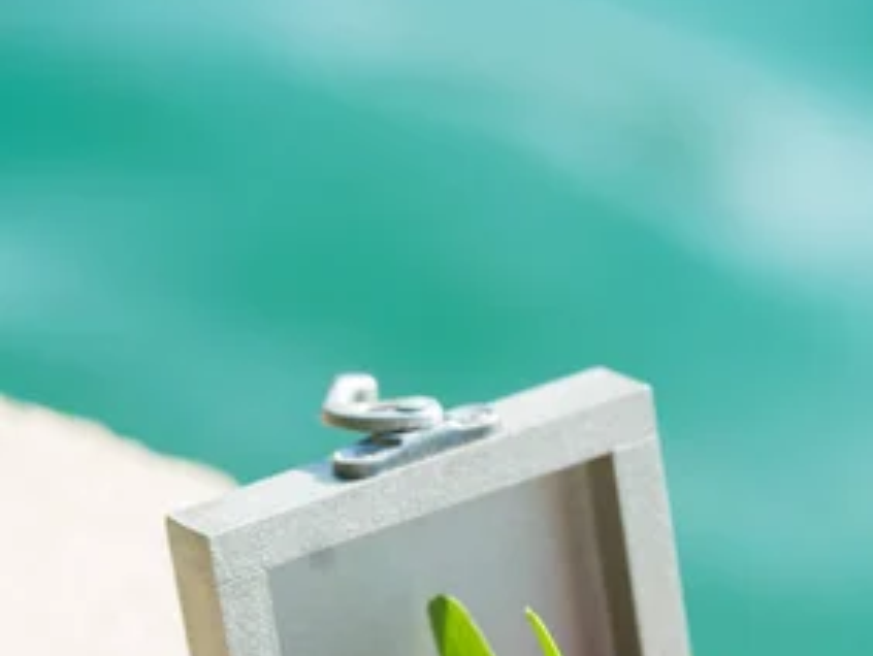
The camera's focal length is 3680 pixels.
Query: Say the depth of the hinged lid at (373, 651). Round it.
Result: approx. 0.63 meters
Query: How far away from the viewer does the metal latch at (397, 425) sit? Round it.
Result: approx. 0.61 meters
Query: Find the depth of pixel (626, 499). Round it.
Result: approx. 0.64 meters
